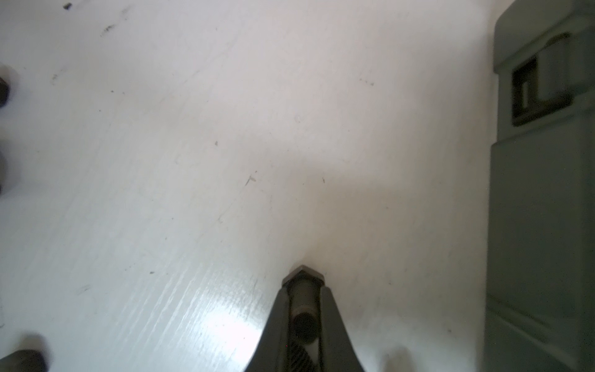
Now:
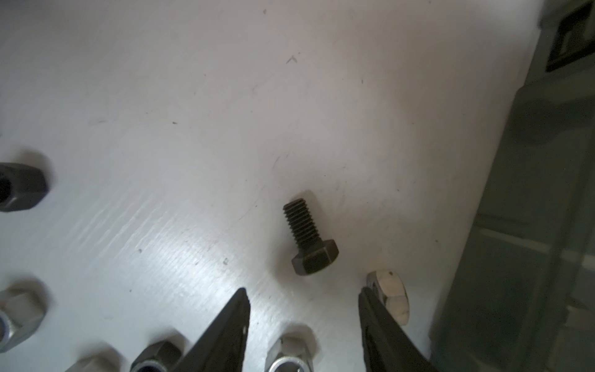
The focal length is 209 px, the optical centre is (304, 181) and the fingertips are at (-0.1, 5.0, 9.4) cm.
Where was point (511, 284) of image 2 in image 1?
out of view
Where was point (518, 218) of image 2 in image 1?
[532, 311]
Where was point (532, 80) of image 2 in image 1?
[504, 136]
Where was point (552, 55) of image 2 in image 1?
[514, 109]
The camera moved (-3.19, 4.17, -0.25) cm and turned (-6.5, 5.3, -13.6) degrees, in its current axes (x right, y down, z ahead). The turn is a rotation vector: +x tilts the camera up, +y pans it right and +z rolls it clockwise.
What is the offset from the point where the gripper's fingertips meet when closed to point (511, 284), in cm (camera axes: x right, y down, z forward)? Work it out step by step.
Match in image 1: out of view, so can't triangulate
Depth ≈ 9.2 cm
Right of the camera ≈ 9.2 cm
Down from the camera ≈ 4.3 cm
Offset = (right, down, depth) - fingertips = (9.2, 4.3, 9.2) - (-0.1, 5.0, 9.4) = (9.3, -0.7, -0.2) cm
Would closing now pinch that exact spot? no
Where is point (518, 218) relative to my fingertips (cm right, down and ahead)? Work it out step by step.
Match in image 1: (532, 311)
Lens distortion: small
Without the rotation = (532, 311) rotated by (6.5, -5.3, 13.6) degrees = (453, 311)
Shift in y = 311 - 218 = 93 px
Pixels from centre = 311 - 181 = 130 px
Depth = (focal length · move down - pixels from centre · move ahead) / shift = (209 · 4.17 - 130 · (-0.25)) / 93 = (871.53 - (-32.5)) / 93 = 904.03 / 93 = 9.7 cm
Right of the camera = (x - centre x) · depth / focal length = (518 - 304) · 9.7 / 209 = 9.9 cm
Down from the camera = (y - centre y) · depth / focal length = (218 - 181) · 9.7 / 209 = 1.7 cm
Offset = (right, down, depth) - fingertips = (9.9, 1.7, 9.7) - (-0.1, 5.0, 9.4) = (10.0, -3.3, 0.3) cm
Would closing now pinch that exact spot? no
